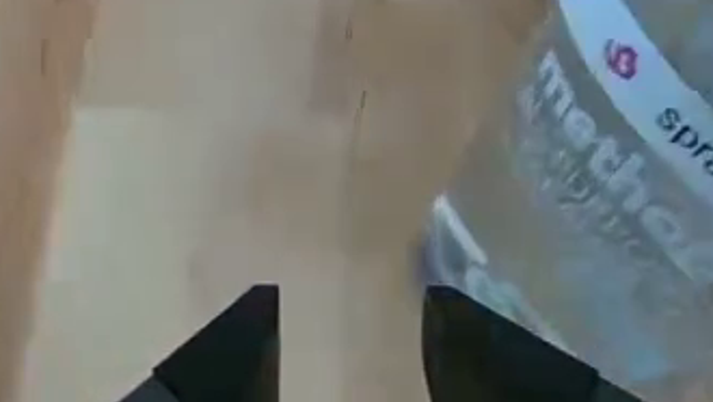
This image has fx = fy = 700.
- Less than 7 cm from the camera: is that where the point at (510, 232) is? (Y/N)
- N
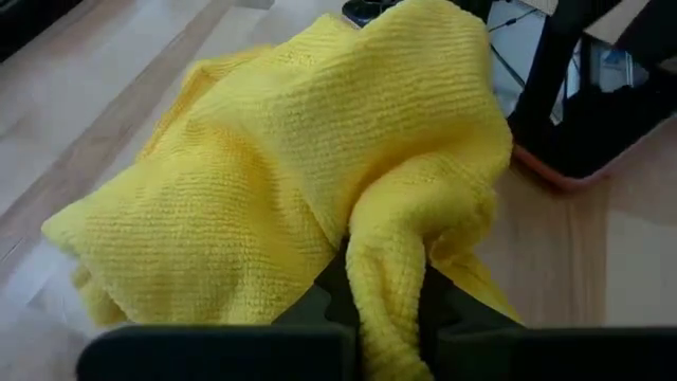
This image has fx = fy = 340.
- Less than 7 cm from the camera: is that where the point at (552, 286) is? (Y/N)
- N
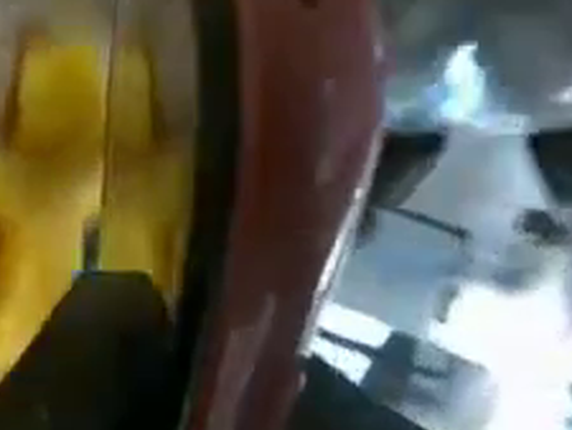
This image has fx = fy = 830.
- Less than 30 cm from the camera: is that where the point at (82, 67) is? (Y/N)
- N
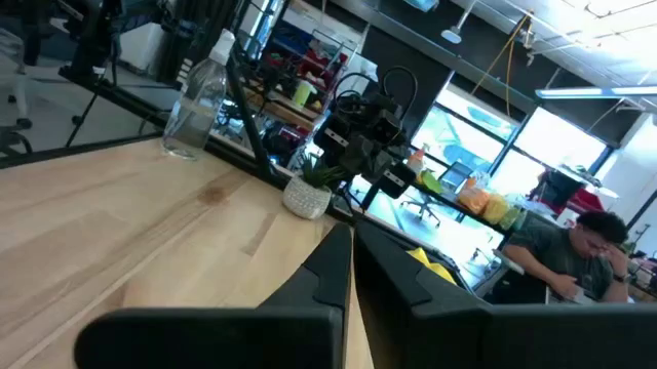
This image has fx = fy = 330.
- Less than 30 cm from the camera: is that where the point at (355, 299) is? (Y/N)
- N
